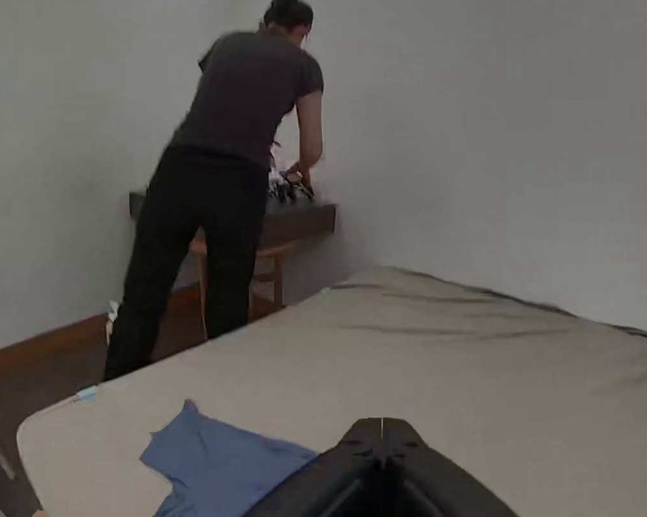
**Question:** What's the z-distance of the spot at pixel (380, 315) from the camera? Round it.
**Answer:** 112 cm.

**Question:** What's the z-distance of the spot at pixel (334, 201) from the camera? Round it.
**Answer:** 174 cm.

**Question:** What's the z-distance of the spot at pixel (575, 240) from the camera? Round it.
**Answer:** 113 cm.

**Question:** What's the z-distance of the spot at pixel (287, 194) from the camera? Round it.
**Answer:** 165 cm.

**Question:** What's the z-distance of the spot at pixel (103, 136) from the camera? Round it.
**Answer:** 158 cm.

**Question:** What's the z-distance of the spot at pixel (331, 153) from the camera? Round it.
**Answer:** 170 cm.

